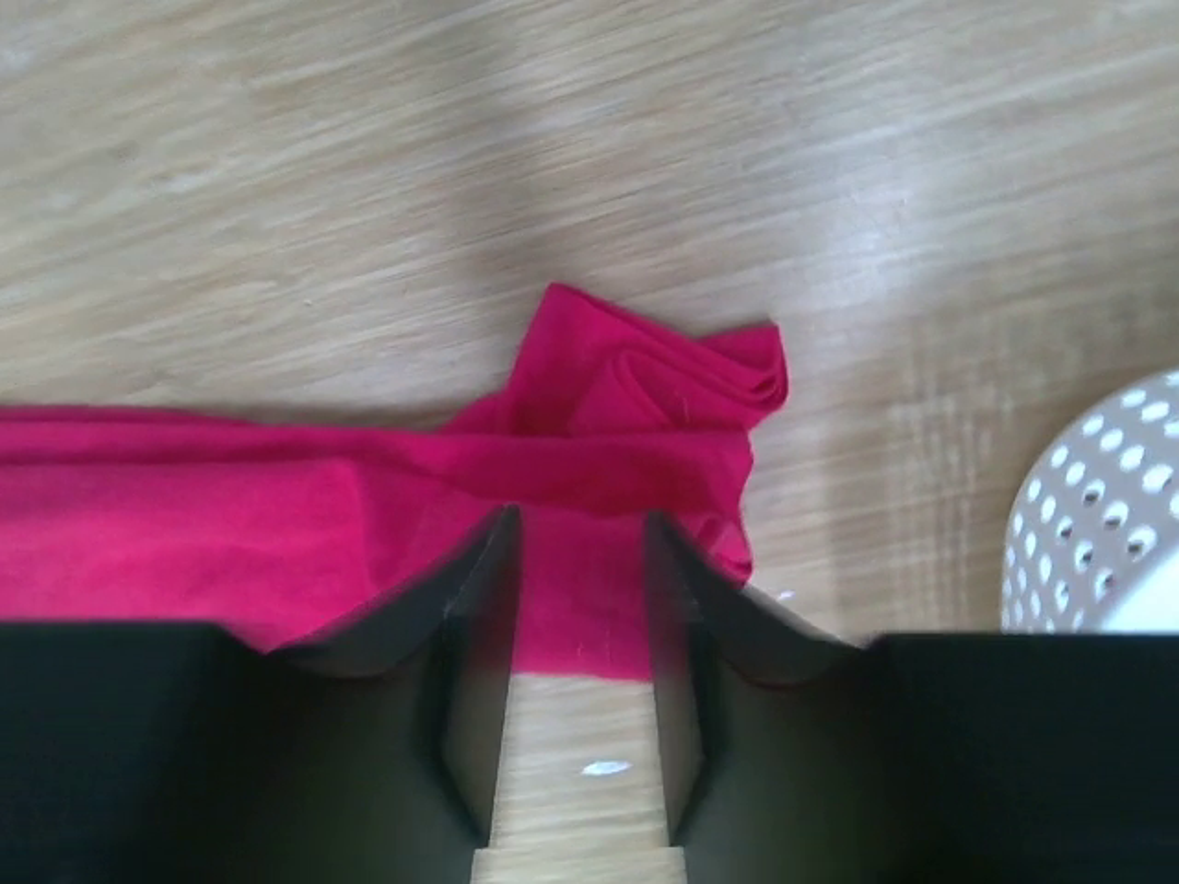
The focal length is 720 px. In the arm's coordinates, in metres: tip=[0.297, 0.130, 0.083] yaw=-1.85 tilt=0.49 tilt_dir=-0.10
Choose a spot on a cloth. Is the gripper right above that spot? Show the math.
Cloth: at (247, 525)
Going straight down, the gripper lands at: (599, 439)
Offset right in the picture ≈ -0.104 m
Offset up in the picture ≈ -0.032 m
Picture right, in the arm's axes = (cos(yaw), sin(yaw)) = (cos(-1.85), sin(-1.85)) = (-0.276, -0.961)
Picture up, in the arm's axes = (-sin(yaw), cos(yaw)) = (0.961, -0.276)
Move = offset right · picture right + offset up · picture up = -0.104 · (-0.276, -0.961) + (-0.032) · (0.961, -0.276) = (-0.002, 0.109) m
Target = tip + move = (0.297, 0.130) + (-0.002, 0.109) = (0.295, 0.239) m
Length of the move = √((-0.002)² + 0.109²) = 0.109 m
Lined up (within 0.02 m)? 0.109 ≥ 0.02, so no
